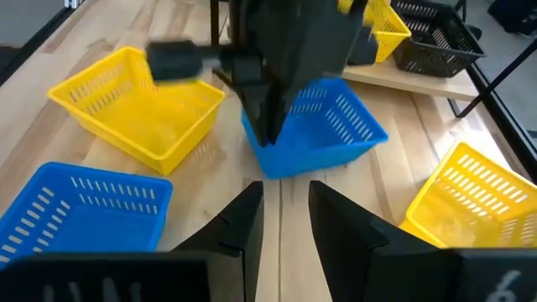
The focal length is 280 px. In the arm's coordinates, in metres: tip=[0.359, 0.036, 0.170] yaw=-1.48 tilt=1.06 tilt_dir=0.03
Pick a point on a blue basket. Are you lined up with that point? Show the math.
Blue basket: pixel (332, 130)
Spot straight below the gripper: (254, 295)
Offset right in the picture: about 0.099 m
Offset up in the picture: about 0.203 m
Picture right, in the arm's axes = (cos(yaw), sin(yaw)) = (cos(-1.48), sin(-1.48)) = (0.091, -0.996)
Picture up, in the arm's axes = (-sin(yaw), cos(yaw)) = (0.996, 0.091)
Move = offset right * picture right + offset up * picture up = 0.099 * (0.091, -0.996) + 0.203 * (0.996, 0.091) = (0.211, -0.080) m
New position = tip + move = (0.359, 0.036) + (0.211, -0.080) = (0.570, -0.044) m
Length of the move = sqrt(0.211^2 + (-0.080)^2) = 0.226 m
Lined up (within 0.02 m)? 0.226 >= 0.02, so no
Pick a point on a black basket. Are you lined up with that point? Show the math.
Black basket: pixel (440, 49)
Spot straight below the gripper: (254, 295)
Offset right in the picture: about 0.234 m
Offset up in the picture: about 0.283 m
Picture right, in the arm's axes = (cos(yaw), sin(yaw)) = (cos(-1.48), sin(-1.48)) = (0.091, -0.996)
Picture up, in the arm's axes = (-sin(yaw), cos(yaw)) = (0.996, 0.091)
Move = offset right * picture right + offset up * picture up = 0.234 * (0.091, -0.996) + 0.283 * (0.996, 0.091) = (0.303, -0.207) m
New position = tip + move = (0.359, 0.036) + (0.303, -0.207) = (0.662, -0.171) m
Length of the move = sqrt(0.303^2 + (-0.207)^2) = 0.367 m
Lined up (within 0.02 m)? 0.367 >= 0.02, so no
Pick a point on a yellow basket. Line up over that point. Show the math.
Yellow basket: pixel (153, 121)
Spot straight below the gripper: (254, 295)
Offset right in the picture: about -0.133 m
Offset up in the picture: about 0.189 m
Picture right, in the arm's axes = (cos(yaw), sin(yaw)) = (cos(-1.48), sin(-1.48)) = (0.091, -0.996)
Picture up, in the arm's axes = (-sin(yaw), cos(yaw)) = (0.996, 0.091)
Move = offset right * picture right + offset up * picture up = -0.133 * (0.091, -0.996) + 0.189 * (0.996, 0.091) = (0.176, 0.150) m
New position = tip + move = (0.359, 0.036) + (0.176, 0.150) = (0.535, 0.186) m
Length of the move = sqrt(0.176^2 + 0.150^2) = 0.231 m
Lined up before the move (within 0.02 m)? 0.231 >= 0.02, so no
